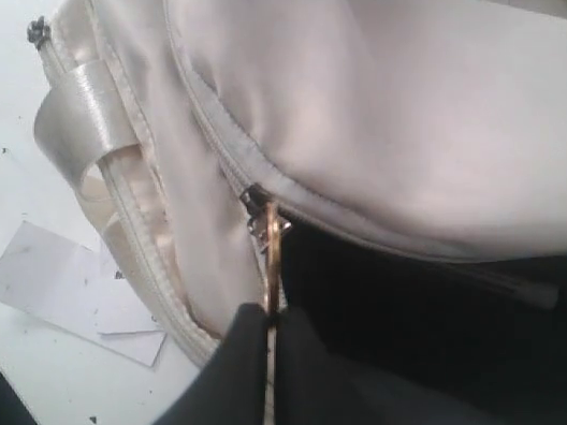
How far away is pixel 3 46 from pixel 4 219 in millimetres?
118

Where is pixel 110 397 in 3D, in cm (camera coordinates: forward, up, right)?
(29.3, -10.2, -9.5)

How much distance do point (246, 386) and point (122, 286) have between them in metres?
0.239

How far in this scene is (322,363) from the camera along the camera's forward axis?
0.092m

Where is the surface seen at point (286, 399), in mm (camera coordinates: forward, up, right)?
(87, -31, 0)

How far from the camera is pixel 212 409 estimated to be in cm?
7.6

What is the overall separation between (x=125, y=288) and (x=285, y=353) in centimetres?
23.0

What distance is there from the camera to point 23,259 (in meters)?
0.309

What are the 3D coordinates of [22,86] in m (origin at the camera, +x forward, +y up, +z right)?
(0.338, 0.081, -0.167)

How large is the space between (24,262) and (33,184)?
4.8cm

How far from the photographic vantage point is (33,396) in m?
0.291

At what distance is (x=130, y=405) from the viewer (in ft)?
0.961

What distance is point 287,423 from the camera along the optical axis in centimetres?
8.4

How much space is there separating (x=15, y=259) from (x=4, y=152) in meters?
0.068

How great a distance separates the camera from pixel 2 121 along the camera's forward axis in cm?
33.2

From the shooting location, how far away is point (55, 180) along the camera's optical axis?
1.056 feet

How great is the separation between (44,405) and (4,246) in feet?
0.309

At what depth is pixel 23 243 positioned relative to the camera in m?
0.311
